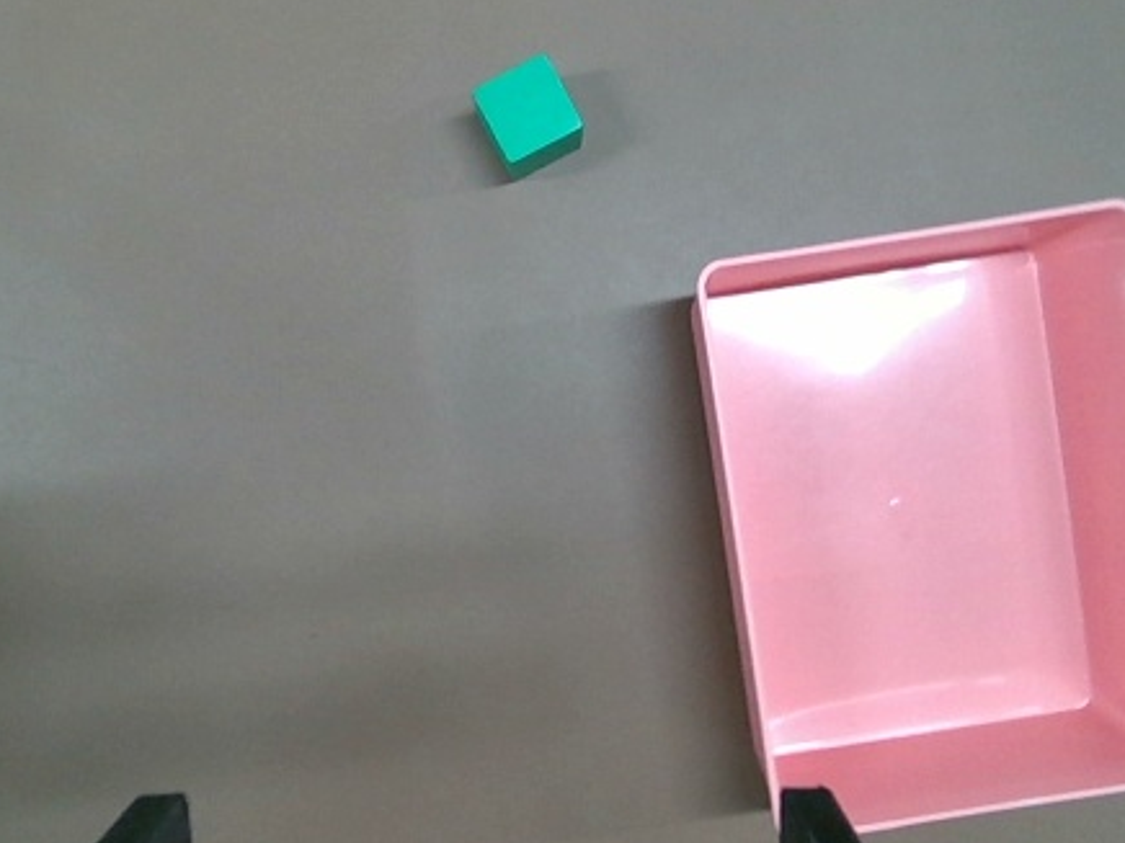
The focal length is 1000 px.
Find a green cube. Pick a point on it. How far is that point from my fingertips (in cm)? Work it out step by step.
Where the fingertips would meet: pixel (487, 805), depth: about 16.4 cm
Green cube: pixel (527, 109), depth: about 58.2 cm
Forward = object depth - fingertip depth = 58.2 - 16.4 = 41.8 cm
Right of the fingertips: about -0.4 cm
Down from the fingertips: about -25.4 cm
Straight-line distance = sqrt(forward^2 + right^2 + down^2) = sqrt(41.8^2 + (-0.4)^2 + (-25.4)^2) = 48.9 cm
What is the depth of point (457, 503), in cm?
64.1
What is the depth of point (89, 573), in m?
0.642
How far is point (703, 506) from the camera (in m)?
0.641
